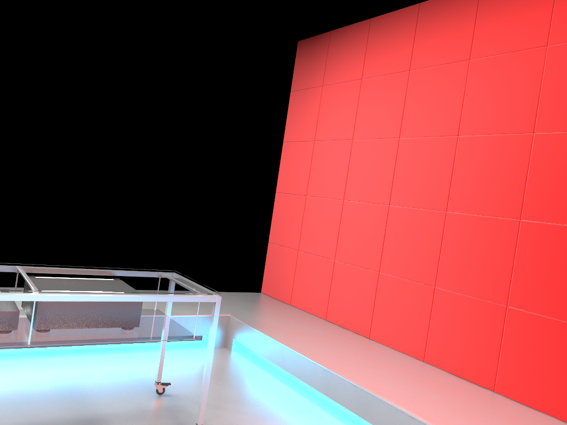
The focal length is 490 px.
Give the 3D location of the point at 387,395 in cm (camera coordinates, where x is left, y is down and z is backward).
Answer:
(-53, 94, -251)

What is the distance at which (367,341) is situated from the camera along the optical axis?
3.56 m

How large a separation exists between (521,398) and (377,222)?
1.50 m

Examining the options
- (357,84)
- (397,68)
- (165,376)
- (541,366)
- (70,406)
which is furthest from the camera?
(357,84)

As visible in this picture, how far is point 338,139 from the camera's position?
13.6ft

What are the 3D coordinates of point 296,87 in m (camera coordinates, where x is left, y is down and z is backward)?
(-0.13, -1.21, -4.75)

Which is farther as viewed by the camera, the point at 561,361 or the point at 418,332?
the point at 418,332

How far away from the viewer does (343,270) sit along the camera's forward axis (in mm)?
3933

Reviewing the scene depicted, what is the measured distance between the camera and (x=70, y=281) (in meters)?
2.04

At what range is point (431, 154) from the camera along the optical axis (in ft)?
11.0

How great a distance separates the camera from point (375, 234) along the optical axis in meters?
3.70

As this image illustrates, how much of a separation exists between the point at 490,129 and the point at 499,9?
2.48ft

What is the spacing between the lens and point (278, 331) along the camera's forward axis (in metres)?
3.46

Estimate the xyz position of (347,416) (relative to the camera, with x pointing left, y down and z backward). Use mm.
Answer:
(-363, 1160, -2785)

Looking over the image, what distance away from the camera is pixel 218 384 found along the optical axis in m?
2.98

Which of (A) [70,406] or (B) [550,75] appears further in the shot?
(B) [550,75]

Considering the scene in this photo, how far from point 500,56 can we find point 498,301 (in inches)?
58.7

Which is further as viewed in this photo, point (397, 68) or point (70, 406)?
point (397, 68)

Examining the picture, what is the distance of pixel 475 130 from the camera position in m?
3.11

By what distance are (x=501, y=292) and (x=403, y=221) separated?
2.84ft

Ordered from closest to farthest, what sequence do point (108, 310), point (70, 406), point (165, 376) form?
point (108, 310) → point (70, 406) → point (165, 376)

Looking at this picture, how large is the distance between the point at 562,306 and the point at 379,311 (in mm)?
1286

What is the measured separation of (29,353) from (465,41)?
3424mm
